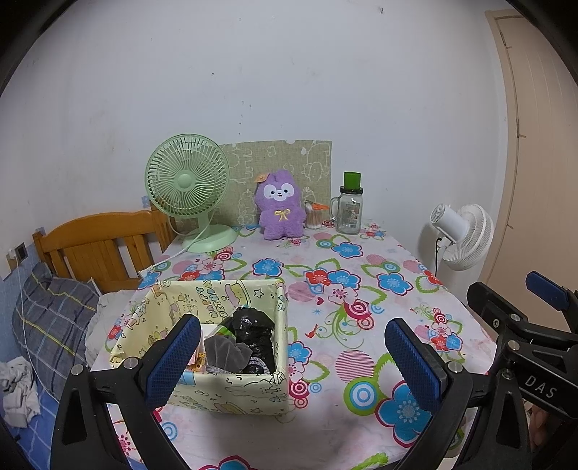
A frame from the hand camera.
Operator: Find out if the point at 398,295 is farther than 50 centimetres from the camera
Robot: No.
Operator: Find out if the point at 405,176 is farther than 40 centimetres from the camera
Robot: Yes.
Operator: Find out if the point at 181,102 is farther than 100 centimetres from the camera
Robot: No.
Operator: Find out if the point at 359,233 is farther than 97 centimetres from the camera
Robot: No.
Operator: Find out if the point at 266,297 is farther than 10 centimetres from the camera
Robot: Yes.
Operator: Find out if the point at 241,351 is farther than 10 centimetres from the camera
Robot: Yes.
